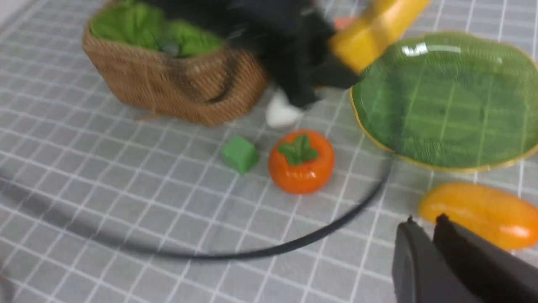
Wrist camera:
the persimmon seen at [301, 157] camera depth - 463 mm
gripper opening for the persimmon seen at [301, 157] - 82 mm
